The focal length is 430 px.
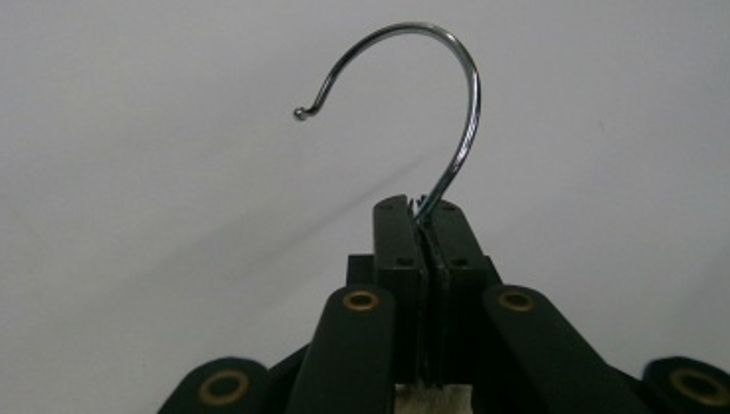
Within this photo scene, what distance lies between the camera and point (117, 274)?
0.14 meters

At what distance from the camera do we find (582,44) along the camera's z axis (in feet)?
0.76

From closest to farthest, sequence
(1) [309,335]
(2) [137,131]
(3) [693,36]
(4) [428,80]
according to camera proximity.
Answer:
(1) [309,335], (2) [137,131], (4) [428,80], (3) [693,36]

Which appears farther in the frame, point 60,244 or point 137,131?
point 137,131

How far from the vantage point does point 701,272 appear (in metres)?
0.17

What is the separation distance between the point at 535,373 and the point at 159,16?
220 mm

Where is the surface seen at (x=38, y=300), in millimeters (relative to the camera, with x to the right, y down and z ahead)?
(-105, 30, 138)

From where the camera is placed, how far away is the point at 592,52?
0.752 feet

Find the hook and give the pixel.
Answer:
(475,98)

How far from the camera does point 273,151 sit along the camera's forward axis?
6.91 inches

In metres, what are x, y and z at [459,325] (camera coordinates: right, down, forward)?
(0.018, 0.022, 0.079)

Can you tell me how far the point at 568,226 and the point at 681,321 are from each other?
5.3cm

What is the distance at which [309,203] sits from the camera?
166 millimetres

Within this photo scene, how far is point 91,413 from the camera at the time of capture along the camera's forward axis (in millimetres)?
125

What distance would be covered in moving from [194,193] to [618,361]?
0.545 ft

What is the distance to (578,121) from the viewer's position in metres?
0.20

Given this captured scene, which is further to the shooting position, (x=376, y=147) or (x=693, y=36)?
(x=693, y=36)

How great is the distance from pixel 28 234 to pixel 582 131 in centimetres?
22.9
